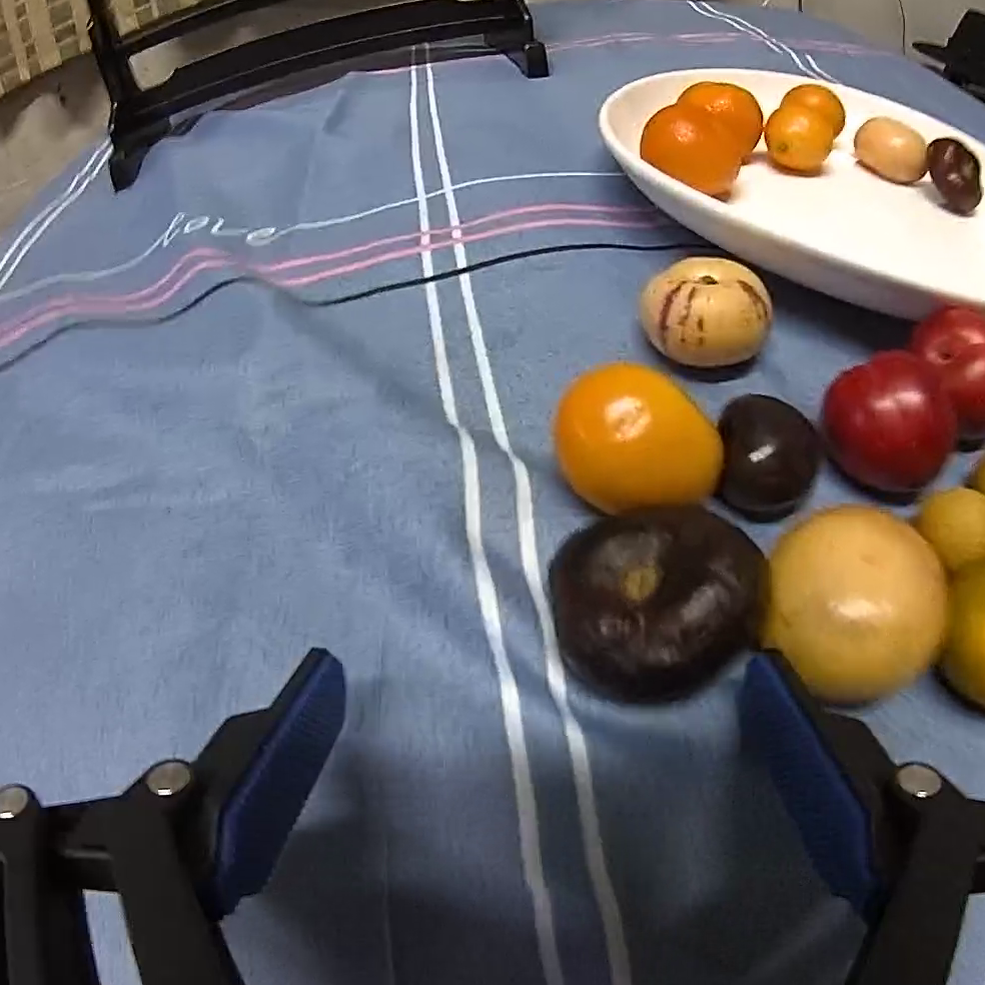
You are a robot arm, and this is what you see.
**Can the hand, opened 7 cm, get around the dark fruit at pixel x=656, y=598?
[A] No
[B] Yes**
[B] Yes

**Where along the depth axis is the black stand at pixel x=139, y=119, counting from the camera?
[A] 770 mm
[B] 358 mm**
[B] 358 mm

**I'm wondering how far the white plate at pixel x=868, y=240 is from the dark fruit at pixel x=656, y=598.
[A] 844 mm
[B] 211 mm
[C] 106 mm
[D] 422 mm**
[B] 211 mm

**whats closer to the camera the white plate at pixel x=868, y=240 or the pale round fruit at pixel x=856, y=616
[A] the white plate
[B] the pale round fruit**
[B] the pale round fruit

